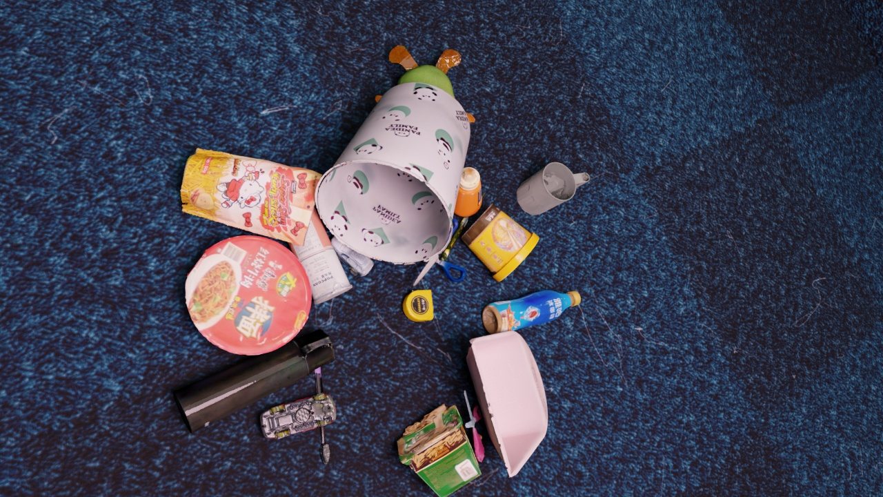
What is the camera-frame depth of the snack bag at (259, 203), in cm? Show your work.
Opposite edges: (182, 180), (313, 209)
Real size across the view ≈ 22.0 cm
Size in pixels = √((313 − 182)² + (209 − 180)²) = 134 px
Focal length ≈ 630 px
Distance = focal length × real size ÷ size in pixels = 630 × 22.0 ÷ 134 = 103.4 cm
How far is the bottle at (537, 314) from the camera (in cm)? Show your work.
Opposite edges: (482, 321), (581, 297)
Real size across the view ≈ 20.1 cm
Size in pixels = √((581 − 482)² + (321 − 297)²) = 102 px
Distance = focal length × real size ÷ size in pixels = 630 × 20.1 ÷ 102 = 124.1 cm
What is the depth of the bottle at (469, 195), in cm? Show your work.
Opposite edges: (474, 167), (464, 217)
Real size across the view ≈ 9.6 cm
Size in pixels = √((474 − 464)² + (217 − 167)²) = 51 px
Distance = focal length × real size ÷ size in pixels = 630 × 9.6 ÷ 51 = 118.6 cm
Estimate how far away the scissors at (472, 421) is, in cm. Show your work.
Opposite edges: (467, 392), (477, 460)
Real size across the view ≈ 12.1 cm
Size in pixels = √((477 − 467)² + (460 − 392)²) = 69 px
Distance = focal length × real size ÷ size in pixels = 630 × 12.1 ÷ 69 = 110.5 cm
